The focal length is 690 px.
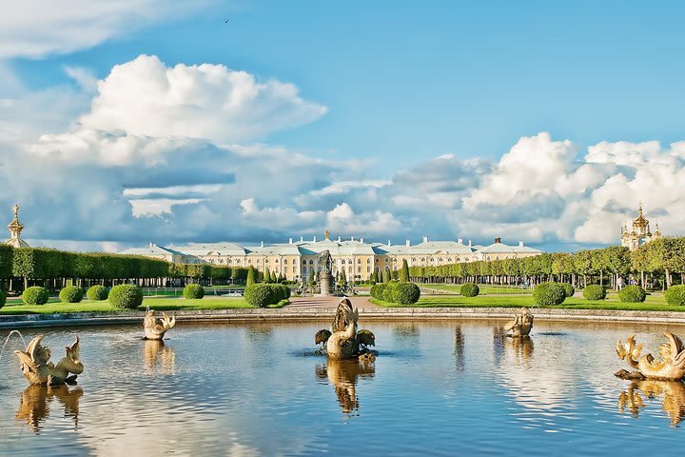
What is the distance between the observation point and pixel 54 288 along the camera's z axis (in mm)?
58938

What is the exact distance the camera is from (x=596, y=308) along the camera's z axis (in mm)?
32531

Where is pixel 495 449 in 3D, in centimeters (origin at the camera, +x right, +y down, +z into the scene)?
(221, 320, 996)

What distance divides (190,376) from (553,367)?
873 centimetres

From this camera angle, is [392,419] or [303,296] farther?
[303,296]

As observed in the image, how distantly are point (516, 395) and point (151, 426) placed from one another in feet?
22.6

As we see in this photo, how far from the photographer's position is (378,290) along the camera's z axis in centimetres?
4284

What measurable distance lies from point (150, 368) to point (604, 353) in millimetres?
12248

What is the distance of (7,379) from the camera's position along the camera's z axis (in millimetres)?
15672

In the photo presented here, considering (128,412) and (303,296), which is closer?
(128,412)

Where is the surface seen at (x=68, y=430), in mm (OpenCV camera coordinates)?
(-4423, 3258, 11094)

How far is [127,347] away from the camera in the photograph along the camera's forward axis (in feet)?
69.4

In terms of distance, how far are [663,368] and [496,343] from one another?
7233mm

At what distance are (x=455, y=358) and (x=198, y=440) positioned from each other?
9.42 meters

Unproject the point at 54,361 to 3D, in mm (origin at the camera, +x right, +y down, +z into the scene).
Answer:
(-7715, 3558, 18453)

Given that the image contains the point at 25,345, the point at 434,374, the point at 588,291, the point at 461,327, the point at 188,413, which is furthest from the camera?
the point at 588,291

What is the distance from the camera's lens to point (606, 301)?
3906 cm

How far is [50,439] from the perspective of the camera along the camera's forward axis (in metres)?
10.6

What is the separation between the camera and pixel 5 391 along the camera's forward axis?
14258 millimetres

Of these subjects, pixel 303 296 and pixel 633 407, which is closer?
pixel 633 407

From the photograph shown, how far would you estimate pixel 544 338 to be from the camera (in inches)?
914

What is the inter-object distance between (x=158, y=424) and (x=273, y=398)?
257 centimetres

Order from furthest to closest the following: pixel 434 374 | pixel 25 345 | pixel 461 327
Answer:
pixel 461 327 > pixel 25 345 > pixel 434 374
